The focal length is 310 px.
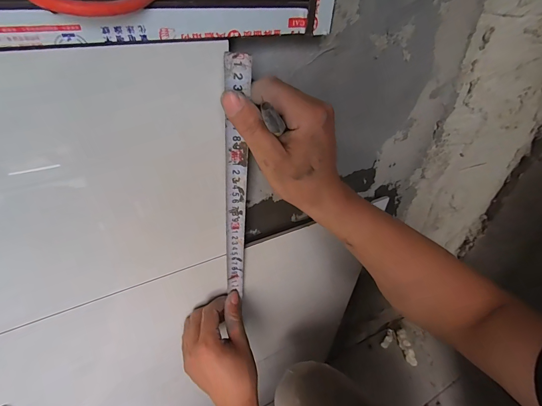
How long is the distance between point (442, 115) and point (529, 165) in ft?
1.577

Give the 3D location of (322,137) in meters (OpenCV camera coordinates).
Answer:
(0.046, -0.058, 0.275)

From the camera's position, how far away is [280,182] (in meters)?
0.293

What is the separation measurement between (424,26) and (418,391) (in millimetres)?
1109

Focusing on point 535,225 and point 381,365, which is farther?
point 381,365

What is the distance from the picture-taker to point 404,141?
0.520m

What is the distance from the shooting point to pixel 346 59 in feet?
1.173

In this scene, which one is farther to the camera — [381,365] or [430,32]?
[381,365]

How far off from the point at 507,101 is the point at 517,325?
1.592ft

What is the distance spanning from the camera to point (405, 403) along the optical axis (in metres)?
1.030

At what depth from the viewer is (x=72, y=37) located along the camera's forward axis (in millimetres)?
213

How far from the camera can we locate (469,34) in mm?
448

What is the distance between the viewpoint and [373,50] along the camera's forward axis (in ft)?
1.222

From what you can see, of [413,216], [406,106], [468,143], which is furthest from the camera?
[413,216]

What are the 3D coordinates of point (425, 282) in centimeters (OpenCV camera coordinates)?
(16.9, 8.7, 34.3)

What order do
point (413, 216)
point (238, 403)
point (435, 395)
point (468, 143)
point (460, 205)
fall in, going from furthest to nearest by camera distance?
point (435, 395)
point (460, 205)
point (413, 216)
point (468, 143)
point (238, 403)

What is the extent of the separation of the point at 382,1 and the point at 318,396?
54.9cm

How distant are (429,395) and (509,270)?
18.98 inches

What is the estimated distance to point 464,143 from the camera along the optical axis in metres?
0.638

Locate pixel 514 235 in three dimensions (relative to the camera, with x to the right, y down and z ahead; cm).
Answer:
(70.6, 9.4, 90.5)

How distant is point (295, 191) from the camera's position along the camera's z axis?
29.9 centimetres

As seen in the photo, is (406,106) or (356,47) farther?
(406,106)

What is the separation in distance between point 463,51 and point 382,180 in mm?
225
